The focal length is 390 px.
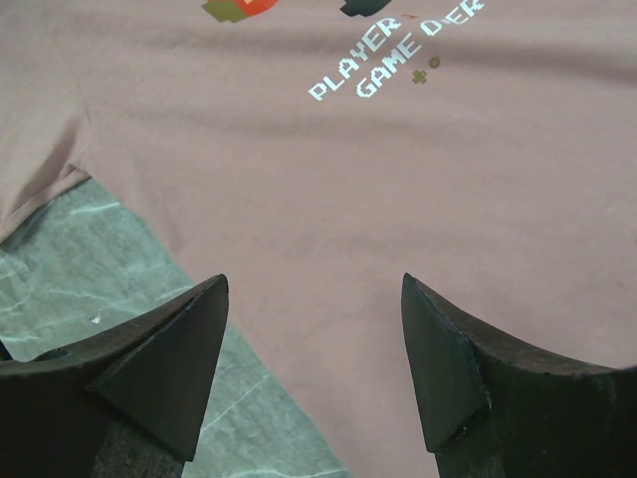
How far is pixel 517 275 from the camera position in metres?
0.268

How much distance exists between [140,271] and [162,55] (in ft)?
0.532

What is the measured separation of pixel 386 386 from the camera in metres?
0.273

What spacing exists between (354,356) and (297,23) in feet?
0.794

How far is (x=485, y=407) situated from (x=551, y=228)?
0.237 m

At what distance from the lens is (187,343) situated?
106 millimetres

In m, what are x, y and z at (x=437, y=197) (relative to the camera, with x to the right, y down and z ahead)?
(0.077, -0.027, 0.273)

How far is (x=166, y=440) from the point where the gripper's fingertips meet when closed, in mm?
72

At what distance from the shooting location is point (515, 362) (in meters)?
0.069

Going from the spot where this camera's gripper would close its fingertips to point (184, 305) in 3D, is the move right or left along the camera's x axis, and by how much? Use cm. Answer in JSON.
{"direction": "left", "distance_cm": 3.4}

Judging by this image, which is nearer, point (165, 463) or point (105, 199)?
point (165, 463)

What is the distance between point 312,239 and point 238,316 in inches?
3.02

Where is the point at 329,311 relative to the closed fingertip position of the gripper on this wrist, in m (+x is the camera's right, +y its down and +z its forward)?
(0.008, 0.034, 0.128)

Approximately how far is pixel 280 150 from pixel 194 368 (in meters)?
0.197

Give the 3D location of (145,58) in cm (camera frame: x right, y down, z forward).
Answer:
(-13.6, -13.4, 29.1)

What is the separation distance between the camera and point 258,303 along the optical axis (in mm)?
281

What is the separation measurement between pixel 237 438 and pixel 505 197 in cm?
25.6

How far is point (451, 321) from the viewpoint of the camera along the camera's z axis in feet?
0.319

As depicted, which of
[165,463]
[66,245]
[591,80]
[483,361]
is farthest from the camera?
[66,245]

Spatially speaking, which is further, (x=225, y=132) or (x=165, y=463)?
(x=225, y=132)

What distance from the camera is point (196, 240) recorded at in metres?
0.285

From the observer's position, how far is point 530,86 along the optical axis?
10.60 inches

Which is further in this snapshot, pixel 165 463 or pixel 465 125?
pixel 465 125

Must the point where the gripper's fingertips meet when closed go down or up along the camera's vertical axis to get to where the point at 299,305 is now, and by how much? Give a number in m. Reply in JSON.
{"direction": "down", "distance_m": 0.030}

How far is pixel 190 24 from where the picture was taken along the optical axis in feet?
0.946

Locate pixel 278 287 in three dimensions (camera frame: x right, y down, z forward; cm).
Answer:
(-3.4, 3.6, 28.0)

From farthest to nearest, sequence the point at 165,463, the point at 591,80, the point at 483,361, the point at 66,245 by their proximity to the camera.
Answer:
the point at 66,245
the point at 591,80
the point at 165,463
the point at 483,361
